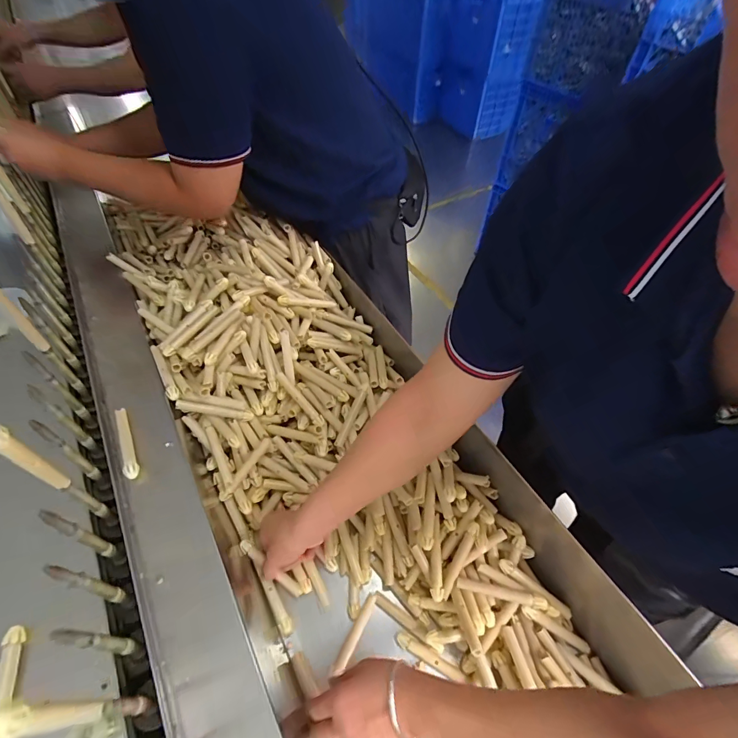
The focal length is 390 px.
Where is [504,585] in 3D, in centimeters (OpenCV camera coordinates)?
(18.2, 29.1, 52.3)

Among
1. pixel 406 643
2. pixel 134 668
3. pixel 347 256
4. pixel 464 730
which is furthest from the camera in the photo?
pixel 347 256

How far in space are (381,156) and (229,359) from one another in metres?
0.47

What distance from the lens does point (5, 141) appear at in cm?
60.3

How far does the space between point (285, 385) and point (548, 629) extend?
506 mm

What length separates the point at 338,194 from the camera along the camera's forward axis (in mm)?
710

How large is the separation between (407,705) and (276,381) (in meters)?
0.44

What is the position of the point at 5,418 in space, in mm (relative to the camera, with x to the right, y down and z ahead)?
(-622, 85, 666)

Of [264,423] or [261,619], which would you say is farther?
[264,423]

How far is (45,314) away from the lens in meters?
0.55

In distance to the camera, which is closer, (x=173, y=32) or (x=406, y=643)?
(x=173, y=32)

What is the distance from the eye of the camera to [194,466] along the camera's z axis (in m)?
0.60

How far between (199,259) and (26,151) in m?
0.29

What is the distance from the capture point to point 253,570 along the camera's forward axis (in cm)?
56.2

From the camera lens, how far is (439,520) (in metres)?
0.57

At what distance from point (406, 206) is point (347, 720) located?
0.83m

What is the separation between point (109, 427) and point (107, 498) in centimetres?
9.8

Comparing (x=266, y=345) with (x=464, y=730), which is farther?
(x=266, y=345)

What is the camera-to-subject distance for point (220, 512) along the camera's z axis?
57.0 cm

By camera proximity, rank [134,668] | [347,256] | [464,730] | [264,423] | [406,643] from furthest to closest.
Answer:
[347,256] > [264,423] > [406,643] > [134,668] > [464,730]

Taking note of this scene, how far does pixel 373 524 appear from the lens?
0.57m

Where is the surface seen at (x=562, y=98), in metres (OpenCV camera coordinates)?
(0.732, -1.026, 1.474)

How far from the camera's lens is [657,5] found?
99.5 centimetres
